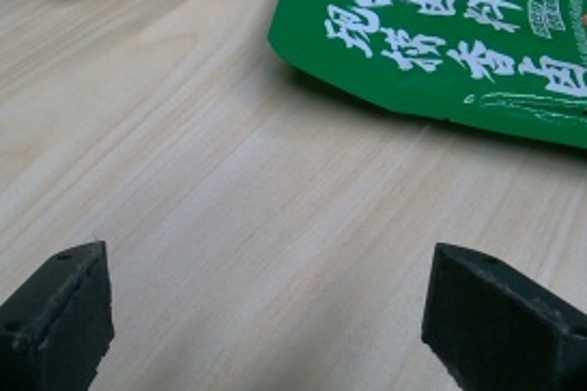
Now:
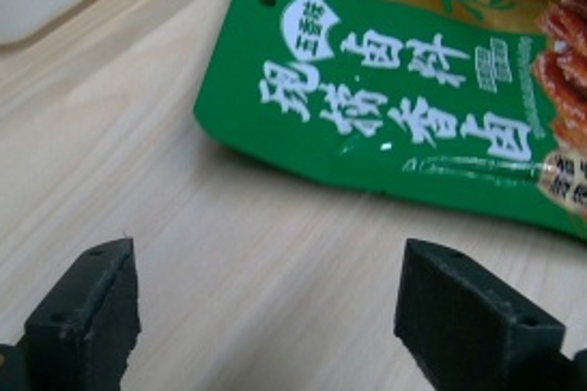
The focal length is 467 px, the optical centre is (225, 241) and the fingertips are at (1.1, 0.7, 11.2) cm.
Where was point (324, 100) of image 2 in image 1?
[384, 41]
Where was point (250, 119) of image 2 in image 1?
[318, 52]
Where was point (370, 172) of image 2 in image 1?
[434, 103]
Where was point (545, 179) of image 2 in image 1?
out of view
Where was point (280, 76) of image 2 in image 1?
[343, 18]
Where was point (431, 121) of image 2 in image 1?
[489, 60]
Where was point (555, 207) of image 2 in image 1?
out of view
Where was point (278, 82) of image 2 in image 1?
[341, 23]
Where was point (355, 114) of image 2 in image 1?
[415, 54]
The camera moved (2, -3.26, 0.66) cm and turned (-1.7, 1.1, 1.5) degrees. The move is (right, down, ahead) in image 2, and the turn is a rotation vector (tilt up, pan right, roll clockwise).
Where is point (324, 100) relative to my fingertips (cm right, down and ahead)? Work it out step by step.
Match in image 1: (384, 41)
Lens distortion: small
Without the rotation = (384, 41) rotated by (1.7, -1.1, -1.5) degrees = (371, 22)
Disparity in y = 22 - 100 = -78 px
Pixels from centre = 22 - 241 = -219 px
Depth = (focal length * move down - pixels from centre * move ahead) / disparity = (467 * (-3.26) - (-219) * 0.66) / (-78) = (-1522.42 - (-144.54)) / (-78) = -1377.88 / (-78) = 17.7 cm
Right of the camera = (x - centre x) * depth / focal length = (324 - 225) * 17.7 / 467 = 3.8 cm
Down from the camera = (y - centre y) * depth / focal length = (100 - 241) * 17.7 / 467 = -5.3 cm
From the fingertips = (right, down, depth) - fingertips = (3.8, -5.3, 17.7) - (1.1, 0.7, 11.2) = (2.7, -6.0, 6.5) cm
Between the fingers? no
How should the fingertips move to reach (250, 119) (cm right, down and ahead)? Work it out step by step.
Match in image 1: (318, 52)
Lens distortion: small
Without the rotation = (318, 52) rotated by (1.7, -1.1, -1.5) degrees = (305, 34)
Disparity in y = 34 - 119 = -85 px
Pixels from centre = 34 - 241 = -207 px
Depth = (focal length * move down - pixels from centre * move ahead) / disparity = (467 * (-3.26) - (-207) * 0.66) / (-85) = (-1522.42 - (-136.62)) / (-85) = -1385.8 / (-85) = 16.3 cm
Right of the camera = (x - centre x) * depth / focal length = (250 - 225) * 16.3 / 467 = 0.9 cm
Down from the camera = (y - centre y) * depth / focal length = (119 - 241) * 16.3 / 467 = -4.3 cm
From the fingertips = (right, down, depth) - fingertips = (0.9, -4.3, 16.3) - (1.1, 0.7, 11.2) = (-0.2, -5.0, 5.1) cm
Between the fingers? no
